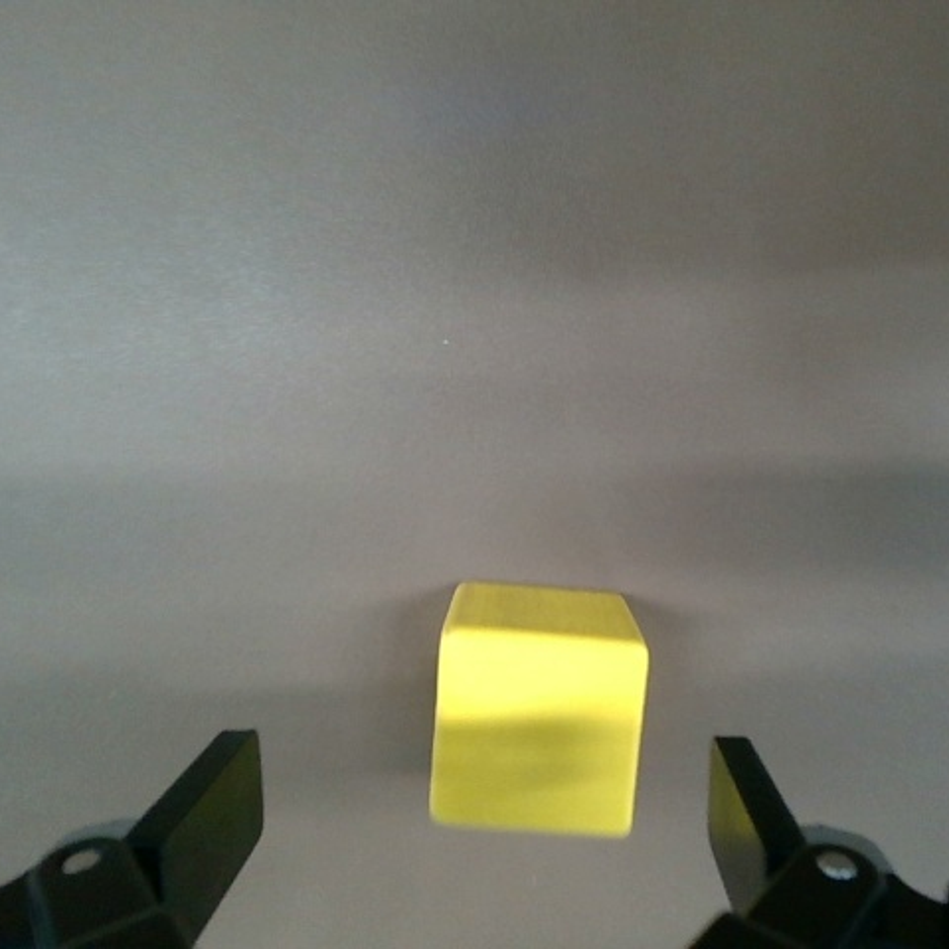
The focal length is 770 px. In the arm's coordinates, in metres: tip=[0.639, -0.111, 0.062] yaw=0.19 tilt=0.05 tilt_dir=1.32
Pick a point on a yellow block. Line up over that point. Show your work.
Yellow block: pixel (538, 706)
Going straight down, the gripper lands at: (495, 723)
Error right in the picture ≈ 0.010 m
Error up in the picture ≈ 0.004 m
Picture right, in the arm's axes = (cos(yaw), sin(yaw)) = (cos(0.19), sin(0.19)) = (0.982, 0.189)
Picture up, in the arm's axes = (-sin(yaw), cos(yaw)) = (-0.189, 0.982)
Move = error right · picture right + error up · picture up = 0.010 · (0.982, 0.189) + 0.004 · (-0.189, 0.982) = (0.009, 0.006) m
Target = tip + move = (0.639, -0.111) + (0.009, 0.006) = (0.648, -0.105) m
Length of the move = √(0.009² + 0.006²) = 0.011 m
Lined up to begin with (within 0.02 m)? 0.011 < 0.02, so yes
